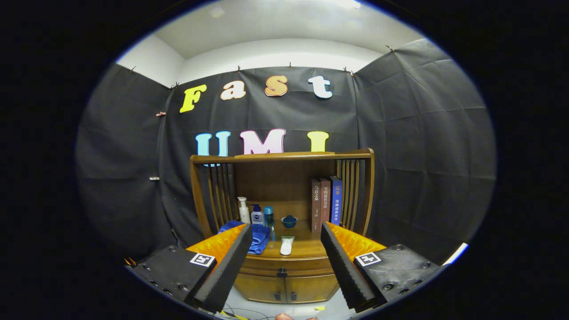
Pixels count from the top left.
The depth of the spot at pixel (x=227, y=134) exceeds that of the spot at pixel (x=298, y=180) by 30.8 cm.
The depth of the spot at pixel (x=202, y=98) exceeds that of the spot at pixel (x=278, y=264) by 62.2 cm.
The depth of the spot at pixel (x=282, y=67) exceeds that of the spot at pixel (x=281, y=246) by 59.2 cm.
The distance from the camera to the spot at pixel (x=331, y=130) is 104.2 cm.
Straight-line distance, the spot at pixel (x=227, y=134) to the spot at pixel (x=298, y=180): 68.8 cm.
